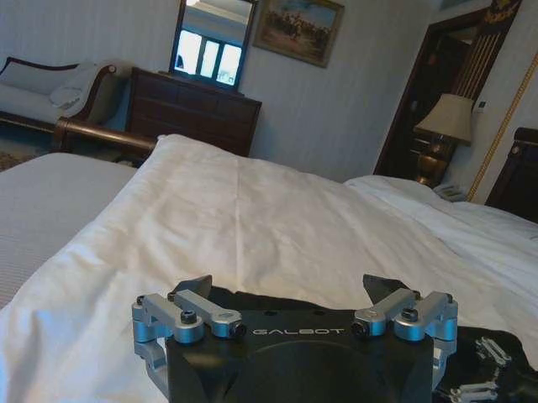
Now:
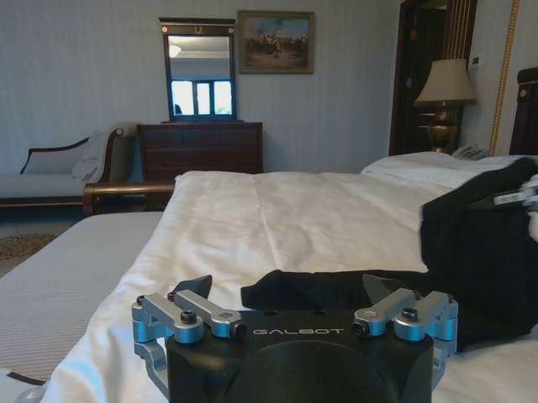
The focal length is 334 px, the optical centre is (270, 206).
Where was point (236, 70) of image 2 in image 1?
[250, 41]
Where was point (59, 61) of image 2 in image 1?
out of view
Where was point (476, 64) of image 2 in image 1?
[481, 108]
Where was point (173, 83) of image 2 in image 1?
[182, 33]
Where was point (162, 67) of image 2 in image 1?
[175, 12]
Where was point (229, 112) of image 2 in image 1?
[232, 81]
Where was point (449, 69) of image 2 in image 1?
[455, 105]
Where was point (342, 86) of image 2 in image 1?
[350, 89]
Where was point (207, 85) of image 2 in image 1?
[216, 45]
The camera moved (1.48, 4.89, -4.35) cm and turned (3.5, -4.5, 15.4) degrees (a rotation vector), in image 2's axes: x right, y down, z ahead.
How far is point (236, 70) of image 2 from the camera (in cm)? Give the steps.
In image 1: (250, 41)
Lens distortion: small
Corrected for the turn = (250, 41) rotated by (-3.5, 4.5, -15.4) degrees = (237, 74)
Shift in y = 74 - 70 = 4 px, too small to triangulate
Estimated depth ≈ 347.7 cm
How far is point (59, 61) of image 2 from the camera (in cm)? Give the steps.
In image 1: out of view, so can't triangulate
Estimated depth ≈ 323.0 cm
